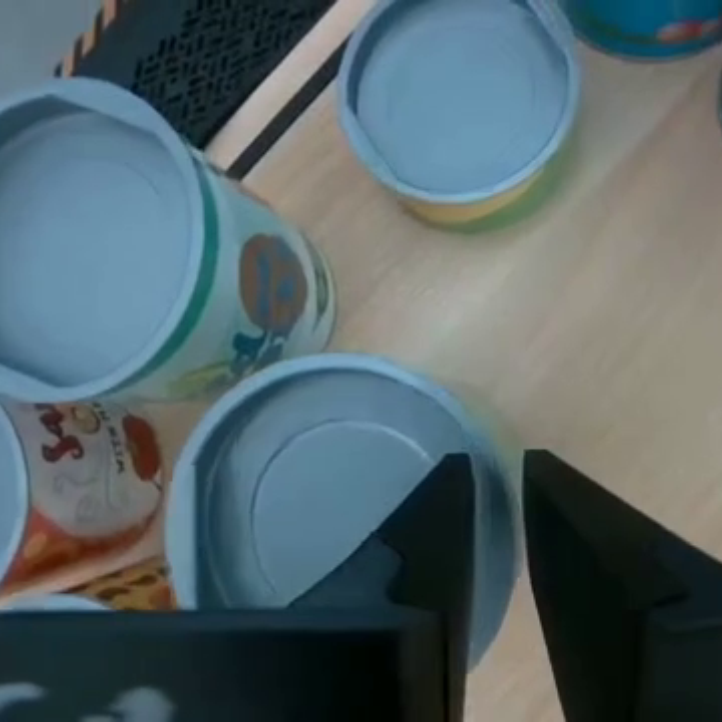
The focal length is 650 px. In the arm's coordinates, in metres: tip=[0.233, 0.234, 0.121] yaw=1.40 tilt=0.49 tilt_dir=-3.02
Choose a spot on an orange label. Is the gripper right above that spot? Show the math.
Orange label: at (63, 538)
Going straight down, the gripper lands at: (514, 464)
Gap right in the image ~ -0.113 m
Gap up in the image ~ -0.018 m
Image right, in the arm's axes = (cos(yaw), sin(yaw)) = (cos(1.40), sin(1.40)) = (0.170, 0.985)
Image up, in the arm's axes = (-sin(yaw), cos(yaw)) = (-0.985, 0.170)
Move = gap right * image right + gap up * image up = -0.113 * (0.170, 0.985) + (-0.018) * (-0.985, 0.170) = (-0.001, -0.114) m
Target = tip + move = (0.233, 0.234) + (-0.001, -0.114) = (0.232, 0.120) m
Distance to move = sqrt((-0.001)**2 + (-0.114)**2) = 0.114 m
Lined up (within 0.02 m)? 0.114 >= 0.02, so no
